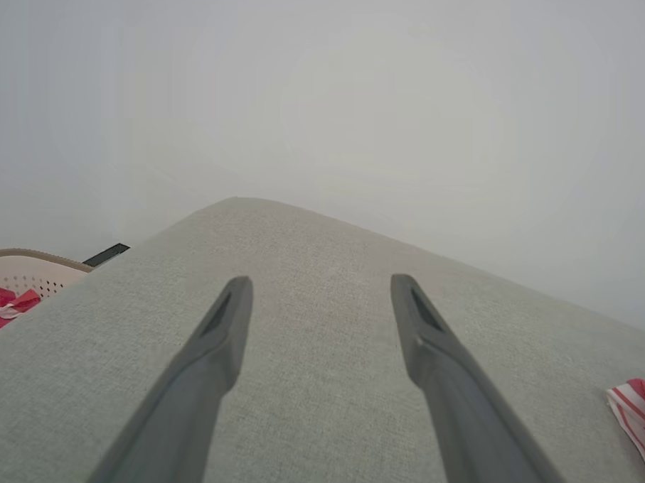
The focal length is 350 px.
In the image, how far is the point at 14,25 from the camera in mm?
476

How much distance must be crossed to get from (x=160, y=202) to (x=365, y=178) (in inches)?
18.44

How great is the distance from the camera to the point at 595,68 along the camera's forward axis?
429 millimetres

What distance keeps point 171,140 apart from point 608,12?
0.724 metres

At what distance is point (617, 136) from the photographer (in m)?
0.463

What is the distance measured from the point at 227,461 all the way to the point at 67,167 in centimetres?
68.8

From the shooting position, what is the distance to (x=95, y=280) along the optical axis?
305 millimetres

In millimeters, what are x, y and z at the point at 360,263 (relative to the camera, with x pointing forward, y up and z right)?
(405, -25, 44)

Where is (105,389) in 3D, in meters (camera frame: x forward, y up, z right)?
(0.223, -0.094, -0.138)

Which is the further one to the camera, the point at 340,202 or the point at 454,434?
the point at 340,202

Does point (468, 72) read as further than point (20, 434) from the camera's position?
Yes

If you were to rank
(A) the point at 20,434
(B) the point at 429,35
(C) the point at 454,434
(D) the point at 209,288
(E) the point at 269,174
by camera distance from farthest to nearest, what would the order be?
(E) the point at 269,174
(B) the point at 429,35
(D) the point at 209,288
(A) the point at 20,434
(C) the point at 454,434

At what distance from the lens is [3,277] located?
0.600 meters

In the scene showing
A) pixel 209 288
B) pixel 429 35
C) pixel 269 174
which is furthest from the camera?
pixel 269 174

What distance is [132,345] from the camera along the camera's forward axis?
254 millimetres

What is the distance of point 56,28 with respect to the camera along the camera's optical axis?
1.745 feet

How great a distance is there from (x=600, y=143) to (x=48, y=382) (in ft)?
2.173

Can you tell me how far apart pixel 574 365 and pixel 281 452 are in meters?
0.286

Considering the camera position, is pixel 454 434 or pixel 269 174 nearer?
pixel 454 434

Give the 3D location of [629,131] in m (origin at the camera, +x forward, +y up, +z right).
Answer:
(0.455, 0.152, 0.424)

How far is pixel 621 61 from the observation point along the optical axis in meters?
0.414

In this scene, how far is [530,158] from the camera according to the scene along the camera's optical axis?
1.674 ft

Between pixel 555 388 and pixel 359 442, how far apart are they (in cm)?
19.0
